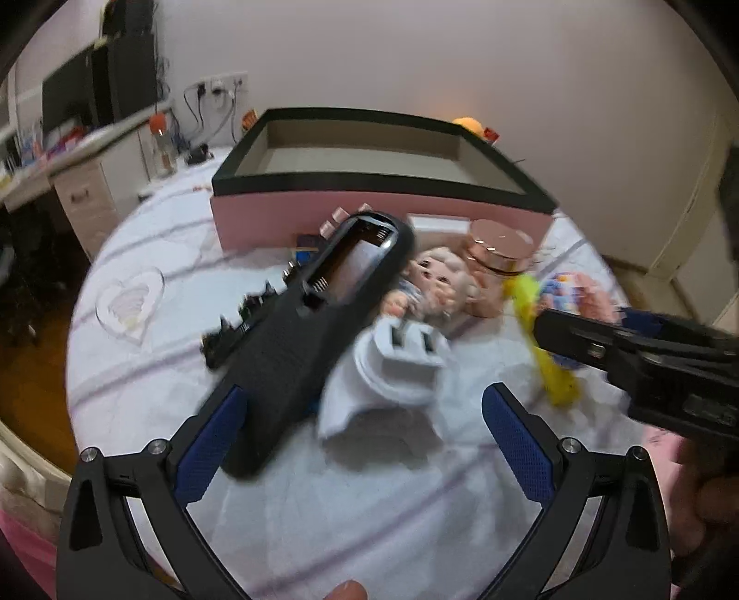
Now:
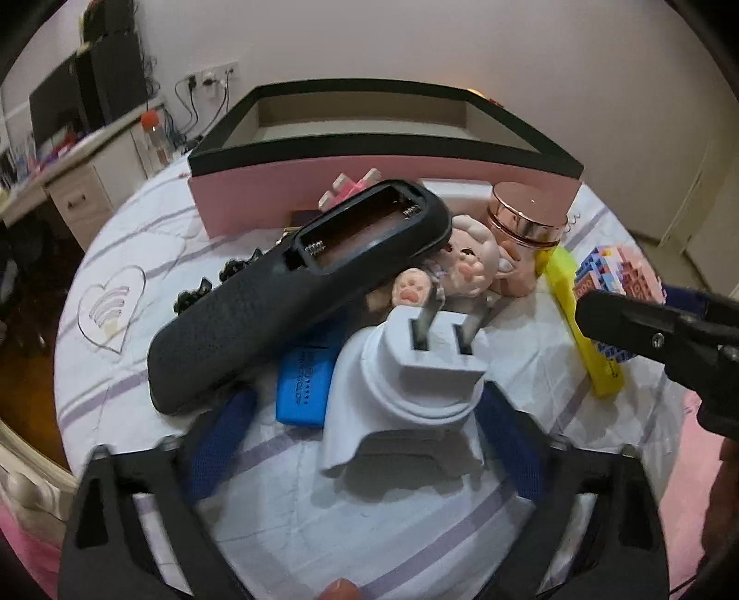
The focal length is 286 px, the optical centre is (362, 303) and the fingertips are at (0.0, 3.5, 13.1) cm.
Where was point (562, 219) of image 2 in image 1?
[526, 251]
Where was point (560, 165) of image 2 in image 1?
[534, 203]
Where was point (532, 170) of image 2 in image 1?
[507, 207]
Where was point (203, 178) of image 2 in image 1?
[220, 199]
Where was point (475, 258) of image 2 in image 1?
[448, 285]
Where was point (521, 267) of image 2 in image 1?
[488, 293]
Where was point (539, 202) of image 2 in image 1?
[507, 238]
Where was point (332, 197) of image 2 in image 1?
[331, 226]
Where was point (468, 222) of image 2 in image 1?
[444, 254]
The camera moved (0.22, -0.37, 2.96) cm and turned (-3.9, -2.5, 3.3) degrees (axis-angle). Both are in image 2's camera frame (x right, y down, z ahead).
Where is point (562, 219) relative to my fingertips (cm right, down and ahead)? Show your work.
Same point in image 1: (526, 251)
Lens distortion: too large to triangulate
Depth ≈ 11.7 cm
Right of the camera ≈ 10.5 cm
Down from the camera ≈ -4.4 cm
From the fingertips = (right, down, depth) - fingertips = (10.5, -4.4, 11.7) - (0.0, 3.5, 13.1) = (10.5, -7.9, -1.4) cm
Between the fingers? no
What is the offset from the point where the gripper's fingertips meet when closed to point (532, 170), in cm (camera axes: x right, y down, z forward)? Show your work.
Same point in image 1: (507, 207)
Lens distortion: too large to triangulate
Depth ≈ 15.6 cm
Right of the camera ≈ 11.8 cm
Down from the camera ≈ -9.3 cm
From the fingertips = (right, down, depth) - fingertips = (11.8, -9.3, 15.6) - (0.0, 3.5, 13.1) = (11.8, -12.8, 2.5) cm
Between the fingers? no
